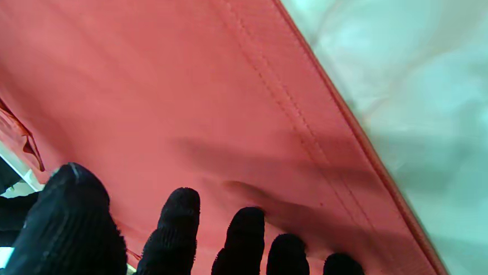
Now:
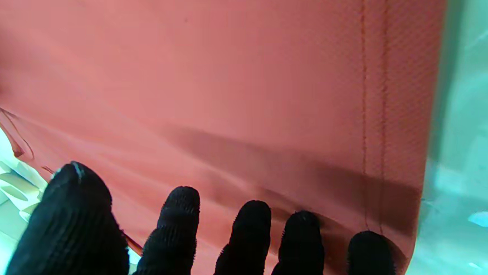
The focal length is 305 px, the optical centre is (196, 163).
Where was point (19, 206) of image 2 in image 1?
out of view
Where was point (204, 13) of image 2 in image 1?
out of view
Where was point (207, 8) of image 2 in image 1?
out of view
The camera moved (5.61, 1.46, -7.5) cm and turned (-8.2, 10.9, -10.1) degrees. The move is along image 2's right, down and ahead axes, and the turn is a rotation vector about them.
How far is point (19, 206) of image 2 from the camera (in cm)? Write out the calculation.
In image 1: out of view, so can't triangulate
Estimated depth ≈ 78.8 cm
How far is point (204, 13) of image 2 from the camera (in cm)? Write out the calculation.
In image 1: out of view, so can't triangulate
Estimated depth ≈ 11.4 cm
